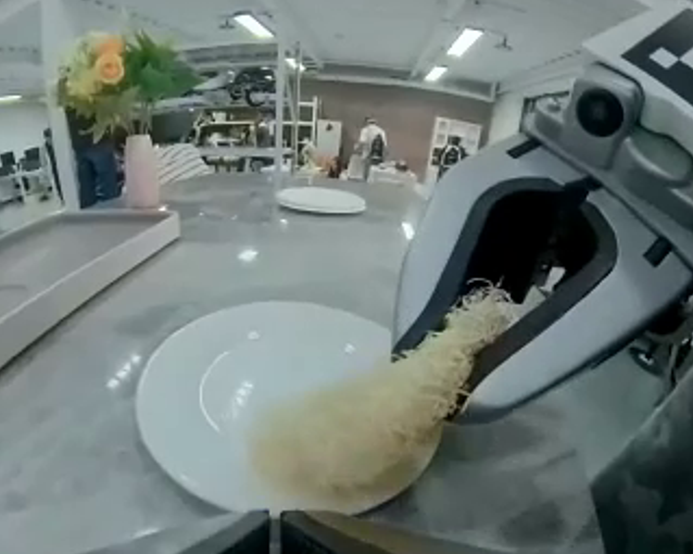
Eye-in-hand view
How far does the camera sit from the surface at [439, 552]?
About 62 millimeters.

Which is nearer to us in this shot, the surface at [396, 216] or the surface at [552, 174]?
The surface at [552, 174], I think.

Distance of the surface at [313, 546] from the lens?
72 millimeters or so.

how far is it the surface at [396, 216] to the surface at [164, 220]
About 374 millimeters apart.

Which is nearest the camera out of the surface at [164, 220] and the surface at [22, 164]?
The surface at [164, 220] sits closer.

